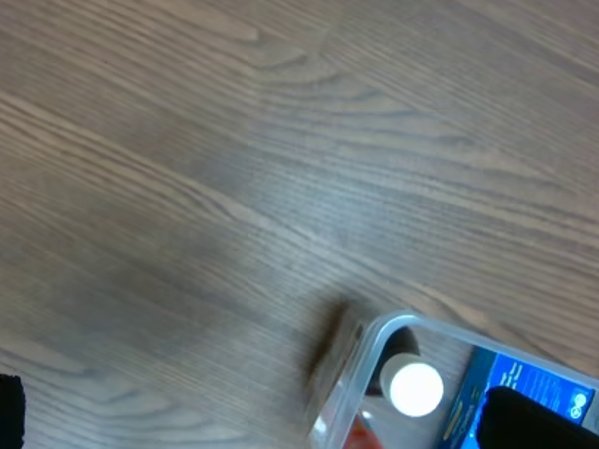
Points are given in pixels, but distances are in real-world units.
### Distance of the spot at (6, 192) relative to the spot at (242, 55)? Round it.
20 cm

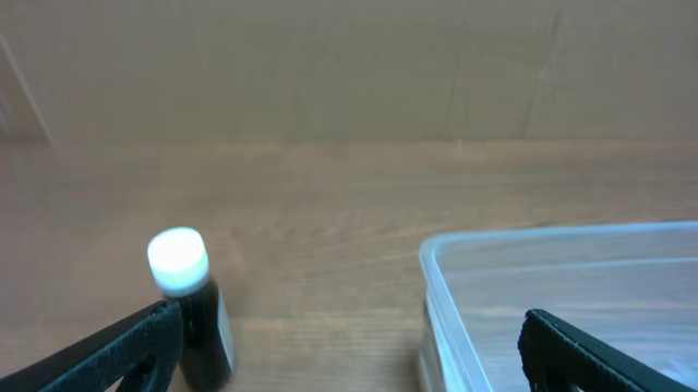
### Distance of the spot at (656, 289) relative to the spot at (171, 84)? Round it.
64 cm

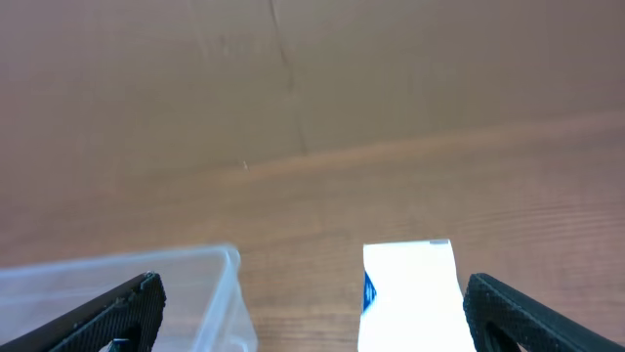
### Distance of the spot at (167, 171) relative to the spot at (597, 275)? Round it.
71 cm

